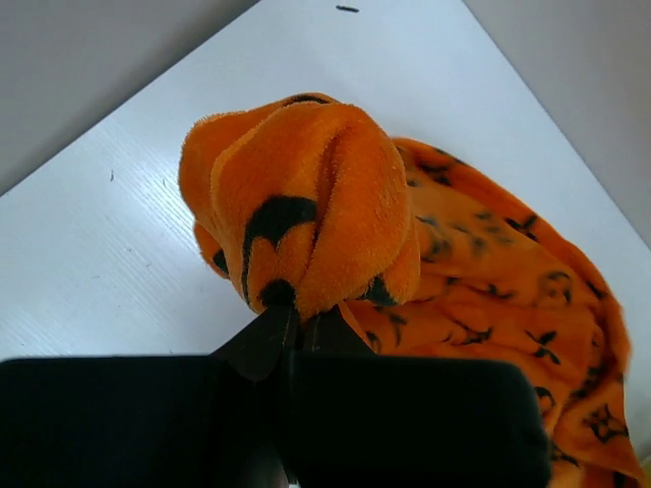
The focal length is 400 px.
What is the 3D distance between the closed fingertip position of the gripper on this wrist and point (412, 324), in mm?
265

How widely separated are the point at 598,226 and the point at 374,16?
1.320 feet

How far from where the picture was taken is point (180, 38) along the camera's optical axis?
402mm

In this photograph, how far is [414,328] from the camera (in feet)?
1.28

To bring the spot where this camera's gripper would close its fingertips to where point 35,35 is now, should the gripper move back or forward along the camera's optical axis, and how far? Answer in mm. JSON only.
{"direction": "forward", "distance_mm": 124}

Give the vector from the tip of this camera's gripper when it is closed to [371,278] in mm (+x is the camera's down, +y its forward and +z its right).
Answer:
(-7, -23, 21)

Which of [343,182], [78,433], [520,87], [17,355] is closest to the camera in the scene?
[78,433]

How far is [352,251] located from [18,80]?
32.0cm

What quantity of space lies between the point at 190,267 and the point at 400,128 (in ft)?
0.93

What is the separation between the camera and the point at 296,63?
0.44 metres

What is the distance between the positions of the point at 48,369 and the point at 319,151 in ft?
0.34

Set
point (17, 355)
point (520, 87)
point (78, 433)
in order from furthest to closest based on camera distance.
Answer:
point (520, 87), point (17, 355), point (78, 433)

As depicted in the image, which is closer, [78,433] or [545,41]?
[78,433]

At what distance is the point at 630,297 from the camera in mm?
548

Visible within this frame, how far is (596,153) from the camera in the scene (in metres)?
0.51

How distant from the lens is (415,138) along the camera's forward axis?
472mm

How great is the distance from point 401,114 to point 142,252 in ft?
1.06

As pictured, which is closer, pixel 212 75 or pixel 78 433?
pixel 78 433

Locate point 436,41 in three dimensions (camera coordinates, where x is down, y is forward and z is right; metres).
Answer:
(-0.252, 0.484, 0.136)

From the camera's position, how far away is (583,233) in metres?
0.53

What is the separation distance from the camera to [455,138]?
48.6 centimetres

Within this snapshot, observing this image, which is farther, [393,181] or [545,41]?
[545,41]

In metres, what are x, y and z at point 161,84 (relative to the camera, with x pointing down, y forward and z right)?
(-0.165, 0.401, -0.166)

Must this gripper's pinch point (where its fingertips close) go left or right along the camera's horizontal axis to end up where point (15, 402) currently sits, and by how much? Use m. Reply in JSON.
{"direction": "left", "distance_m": 0.019}

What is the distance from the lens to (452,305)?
1.336 feet

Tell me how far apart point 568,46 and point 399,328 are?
362 millimetres

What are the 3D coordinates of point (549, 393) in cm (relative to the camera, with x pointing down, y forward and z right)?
(15.9, 43.0, 24.4)
